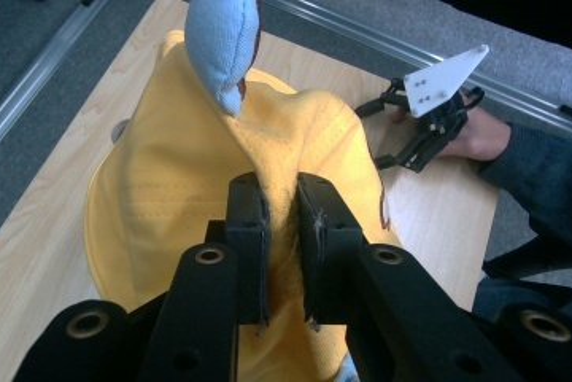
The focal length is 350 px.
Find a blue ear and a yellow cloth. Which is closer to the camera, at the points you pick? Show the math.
Blue ear: pixel (221, 21), depth ≈ 8.8 cm
Yellow cloth: pixel (186, 147), depth ≈ 13.4 cm
Compare the depths: 8.8 < 13.4
Closer: blue ear
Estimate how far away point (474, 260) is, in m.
0.449
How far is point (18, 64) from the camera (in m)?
1.213
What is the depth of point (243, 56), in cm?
9.4
